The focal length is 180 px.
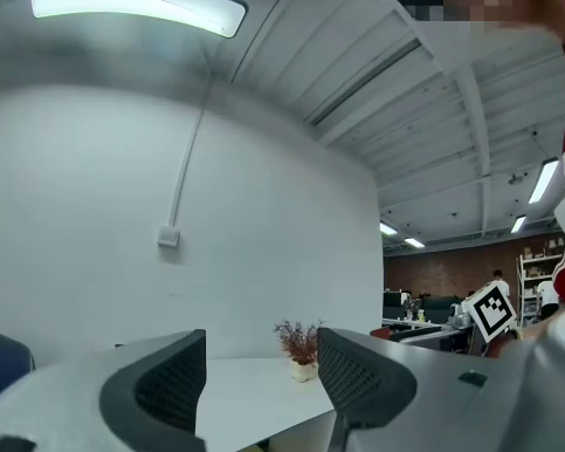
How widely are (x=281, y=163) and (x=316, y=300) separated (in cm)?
99.9

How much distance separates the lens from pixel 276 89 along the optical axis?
1287mm

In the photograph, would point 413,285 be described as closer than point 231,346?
No

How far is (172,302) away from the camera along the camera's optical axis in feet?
2.205

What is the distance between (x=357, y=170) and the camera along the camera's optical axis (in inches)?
75.20

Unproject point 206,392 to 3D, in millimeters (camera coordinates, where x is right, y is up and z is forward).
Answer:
(-259, -589, 430)

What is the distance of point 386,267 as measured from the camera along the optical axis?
593.0 cm

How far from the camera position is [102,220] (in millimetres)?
567

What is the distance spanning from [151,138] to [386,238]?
5.738 metres

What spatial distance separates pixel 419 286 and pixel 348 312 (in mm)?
5542

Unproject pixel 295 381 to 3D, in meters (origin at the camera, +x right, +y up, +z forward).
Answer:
(0.070, -0.653, 0.588)

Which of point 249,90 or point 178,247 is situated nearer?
point 178,247

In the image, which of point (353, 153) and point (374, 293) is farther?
point (353, 153)

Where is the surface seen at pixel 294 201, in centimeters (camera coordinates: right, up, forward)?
(8.2, 16.7, 122.8)

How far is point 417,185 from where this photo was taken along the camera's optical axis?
96.61 inches

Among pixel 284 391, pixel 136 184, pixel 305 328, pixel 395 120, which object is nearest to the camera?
pixel 284 391

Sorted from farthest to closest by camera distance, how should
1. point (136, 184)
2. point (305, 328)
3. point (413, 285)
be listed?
point (413, 285) > point (305, 328) > point (136, 184)

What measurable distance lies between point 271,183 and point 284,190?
0.105 metres

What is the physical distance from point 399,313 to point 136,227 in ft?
13.906

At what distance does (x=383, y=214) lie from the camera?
3674 millimetres

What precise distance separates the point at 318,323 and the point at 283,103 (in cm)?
180.4

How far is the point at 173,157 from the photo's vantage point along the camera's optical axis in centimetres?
82.3

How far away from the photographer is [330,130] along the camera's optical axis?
1.442m
